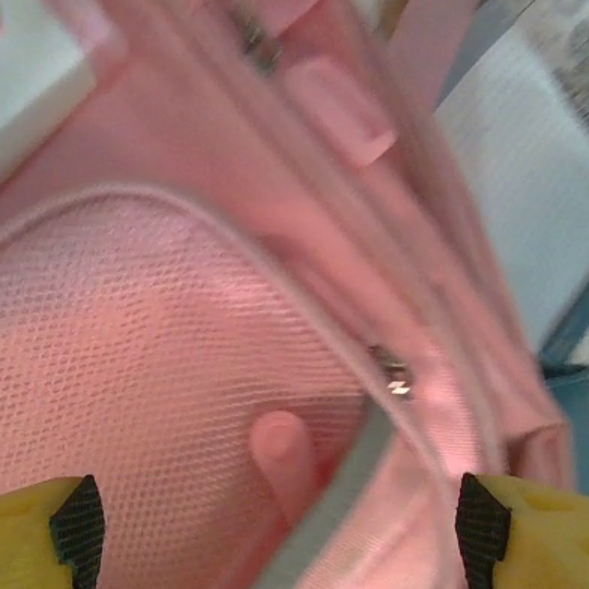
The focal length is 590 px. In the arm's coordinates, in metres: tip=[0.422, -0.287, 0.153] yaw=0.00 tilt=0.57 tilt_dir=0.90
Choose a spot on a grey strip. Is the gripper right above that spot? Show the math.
Grey strip: at (296, 555)
Going straight down, the gripper lands at: (206, 434)
Offset right in the image ≈ 0.015 m
Offset up in the image ≈ -0.023 m
Image right, in the arm's axes = (cos(yaw), sin(yaw)) = (cos(0.00), sin(0.00)) = (1.000, 0.000)
Image up, in the arm's axes = (-sin(yaw), cos(yaw)) = (0.000, 1.000)
Move = offset right * image right + offset up * image up = 0.015 * (1.000, 0.000) + (-0.023) * (0.000, 1.000) = (0.015, -0.023) m
New position = tip + move = (0.422, -0.287) + (0.015, -0.023) = (0.437, -0.310) m
Length of the move = sqrt(0.015^2 + (-0.023)^2) = 0.027 m
Lined up (within 0.02 m)? 0.027 >= 0.02, so no
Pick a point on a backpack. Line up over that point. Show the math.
Backpack: at (220, 352)
Going straight down, the gripper lands at: (206, 434)
Offset right in the image ≈ 0.004 m
Offset up in the image ≈ 0.019 m
Image right, in the arm's axes = (cos(yaw), sin(yaw)) = (cos(0.00), sin(0.00)) = (1.000, 0.000)
Image up, in the arm's axes = (-sin(yaw), cos(yaw)) = (0.000, 1.000)
Move = offset right * image right + offset up * image up = 0.004 * (1.000, 0.000) + 0.019 * (0.000, 1.000) = (0.004, 0.019) m
New position = tip + move = (0.422, -0.287) + (0.004, 0.019) = (0.426, -0.268) m
Length of the move = sqrt(0.004^2 + 0.019^2) = 0.019 m
Already lined up (within 0.02 m)? 0.019 < 0.02, so yes
